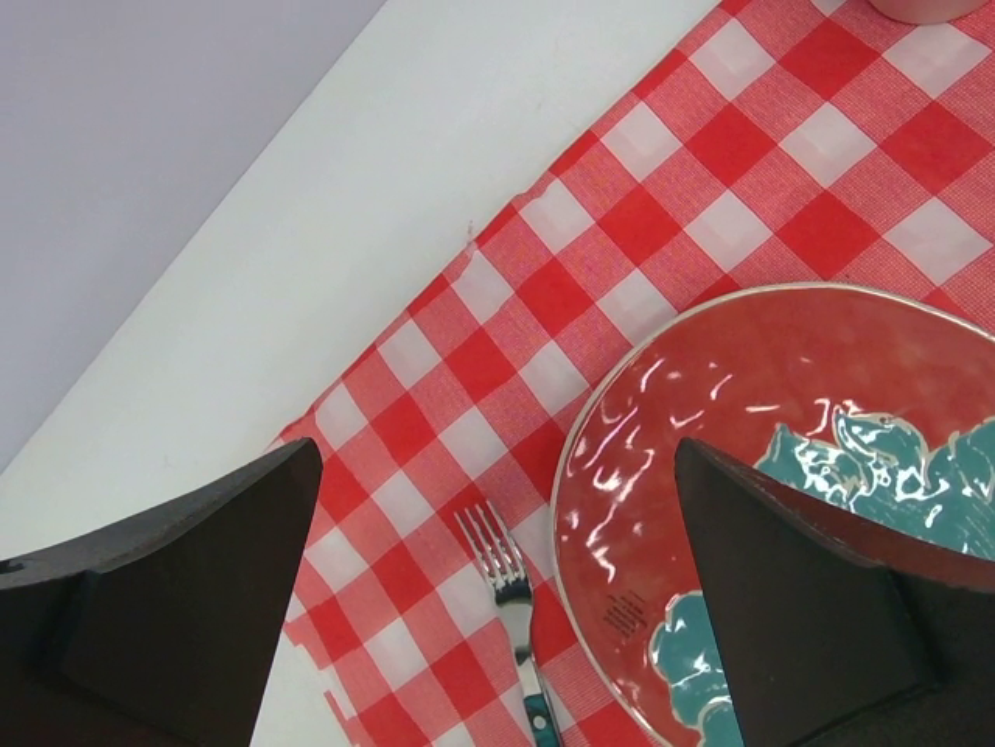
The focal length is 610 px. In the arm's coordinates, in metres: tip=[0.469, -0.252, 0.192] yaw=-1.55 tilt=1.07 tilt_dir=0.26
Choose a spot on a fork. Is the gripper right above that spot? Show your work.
Fork: pixel (495, 548)
Where the gripper would land: (626, 460)
Offset right in the image: about -0.074 m
Offset up in the image: about -0.045 m
Image right, in the arm's axes = (cos(yaw), sin(yaw)) = (cos(-1.55), sin(-1.55)) = (0.021, -1.000)
Image up, in the arm's axes = (-sin(yaw), cos(yaw)) = (1.000, 0.021)
Move = offset right * image right + offset up * image up = -0.074 * (0.021, -1.000) + (-0.045) * (1.000, 0.021) = (-0.047, 0.073) m
Target = tip + move = (0.469, -0.252) + (-0.047, 0.073) = (0.422, -0.179) m
Length of the move = sqrt((-0.047)^2 + 0.073^2) = 0.087 m
Lined up (within 0.02 m)? 0.087 >= 0.02, so no
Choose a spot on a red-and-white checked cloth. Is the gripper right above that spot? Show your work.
Red-and-white checked cloth: pixel (810, 139)
Where the gripper would land: (626, 460)
Offset right in the image: about 0.089 m
Offset up in the image: about 0.148 m
Image right, in the arm's axes = (cos(yaw), sin(yaw)) = (cos(-1.55), sin(-1.55)) = (0.021, -1.000)
Image up, in the arm's axes = (-sin(yaw), cos(yaw)) = (1.000, 0.021)
Move = offset right * image right + offset up * image up = 0.089 * (0.021, -1.000) + 0.148 * (1.000, 0.021) = (0.150, -0.086) m
Target = tip + move = (0.469, -0.252) + (0.150, -0.086) = (0.619, -0.338) m
Length of the move = sqrt(0.150^2 + (-0.086)^2) = 0.173 m
Lined up (within 0.02 m)? 0.173 >= 0.02, so no
